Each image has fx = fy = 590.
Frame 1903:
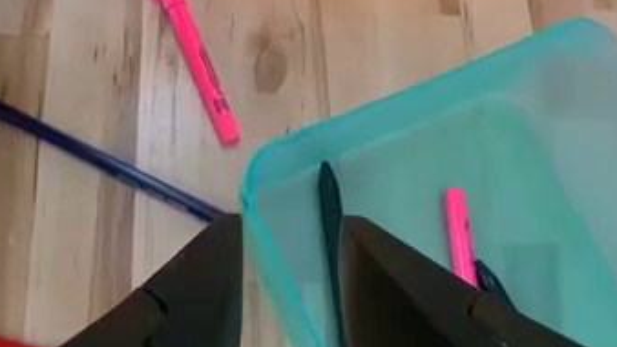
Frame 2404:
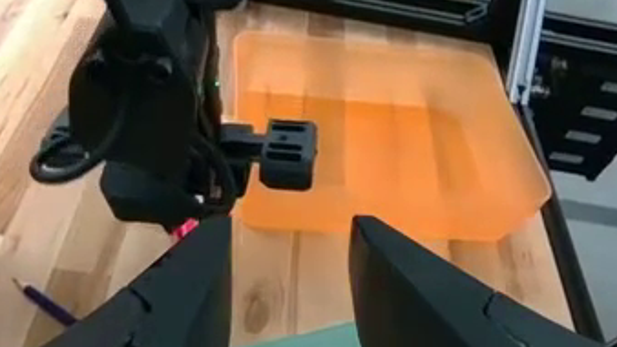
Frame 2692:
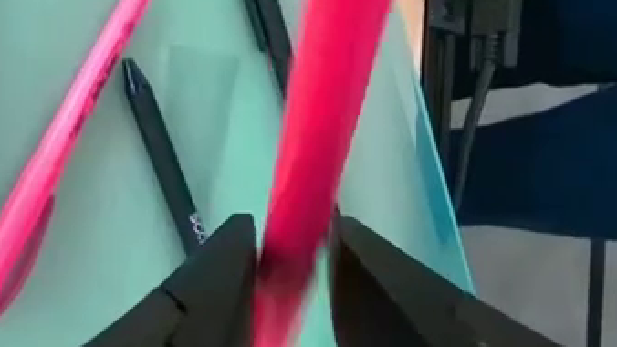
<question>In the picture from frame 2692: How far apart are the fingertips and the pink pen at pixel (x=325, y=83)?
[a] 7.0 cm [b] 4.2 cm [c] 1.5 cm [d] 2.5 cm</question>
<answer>b</answer>
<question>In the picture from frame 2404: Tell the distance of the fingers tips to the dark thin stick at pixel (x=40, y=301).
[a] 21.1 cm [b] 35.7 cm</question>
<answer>b</answer>
